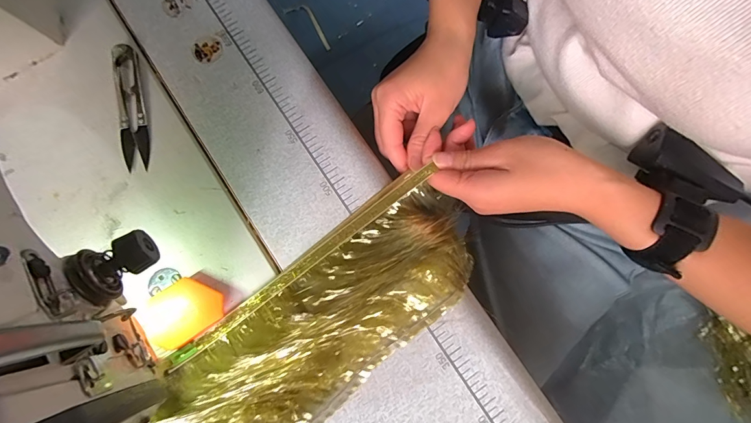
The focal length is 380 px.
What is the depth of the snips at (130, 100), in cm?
29.8
